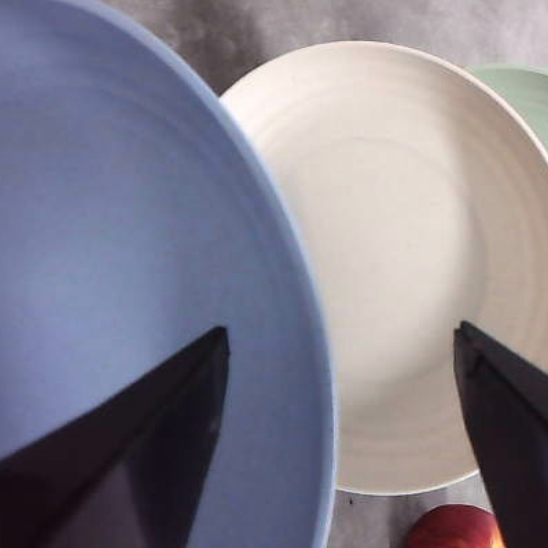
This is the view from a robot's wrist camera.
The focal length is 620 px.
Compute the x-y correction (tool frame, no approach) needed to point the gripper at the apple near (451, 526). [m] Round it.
Move 0.07 metres right and 0.27 metres down.
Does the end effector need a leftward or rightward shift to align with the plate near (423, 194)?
Right for the plate near (423, 194).
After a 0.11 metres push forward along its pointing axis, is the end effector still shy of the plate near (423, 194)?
Yes
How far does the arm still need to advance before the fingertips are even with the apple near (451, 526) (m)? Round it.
It's 0.21 metres.
